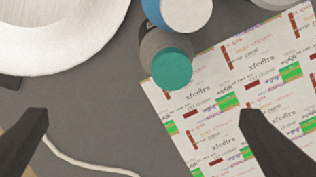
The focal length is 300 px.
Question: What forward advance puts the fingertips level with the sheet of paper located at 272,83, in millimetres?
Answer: about 220 millimetres

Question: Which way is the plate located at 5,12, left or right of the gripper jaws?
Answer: left

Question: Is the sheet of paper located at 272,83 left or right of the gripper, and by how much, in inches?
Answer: right 6.0 inches

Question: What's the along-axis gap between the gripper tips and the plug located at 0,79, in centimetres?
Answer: about 20.2 centimetres

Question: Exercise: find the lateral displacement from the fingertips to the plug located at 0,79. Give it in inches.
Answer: left 6.4 inches

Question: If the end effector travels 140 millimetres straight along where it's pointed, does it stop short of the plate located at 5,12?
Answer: yes

